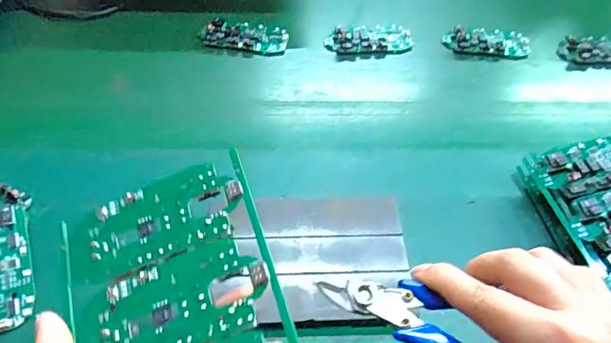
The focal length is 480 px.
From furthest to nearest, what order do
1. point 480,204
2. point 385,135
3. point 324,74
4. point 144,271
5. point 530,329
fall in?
point 324,74
point 385,135
point 480,204
point 144,271
point 530,329

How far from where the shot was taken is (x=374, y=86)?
49.6 centimetres

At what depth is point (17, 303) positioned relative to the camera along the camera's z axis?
319 millimetres

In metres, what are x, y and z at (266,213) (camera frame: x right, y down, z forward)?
(-0.030, 0.033, 0.367)

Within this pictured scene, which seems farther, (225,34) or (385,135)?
(225,34)

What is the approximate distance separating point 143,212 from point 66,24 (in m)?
0.356

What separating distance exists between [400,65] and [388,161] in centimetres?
14.6

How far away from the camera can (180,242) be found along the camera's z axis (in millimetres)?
243

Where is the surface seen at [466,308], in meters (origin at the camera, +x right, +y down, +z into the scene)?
(0.076, 0.065, 0.225)

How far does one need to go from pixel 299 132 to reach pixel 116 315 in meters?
0.248

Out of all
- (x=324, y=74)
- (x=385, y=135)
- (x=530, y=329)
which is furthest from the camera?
(x=324, y=74)

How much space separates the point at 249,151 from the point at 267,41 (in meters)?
0.161

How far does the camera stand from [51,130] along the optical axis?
42.2cm

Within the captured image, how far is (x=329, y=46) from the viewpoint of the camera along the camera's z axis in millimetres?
526

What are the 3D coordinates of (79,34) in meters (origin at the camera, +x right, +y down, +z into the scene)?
(-0.239, -0.145, 0.501)

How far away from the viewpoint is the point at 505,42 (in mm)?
536

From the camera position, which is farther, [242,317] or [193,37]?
[193,37]

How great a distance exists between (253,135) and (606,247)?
29.5 centimetres

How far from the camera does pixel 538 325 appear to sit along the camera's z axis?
0.659 feet

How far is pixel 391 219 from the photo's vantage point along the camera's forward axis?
1.236 feet

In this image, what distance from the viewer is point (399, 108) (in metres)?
0.476

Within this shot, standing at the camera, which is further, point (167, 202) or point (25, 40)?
point (25, 40)

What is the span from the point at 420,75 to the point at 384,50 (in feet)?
0.156
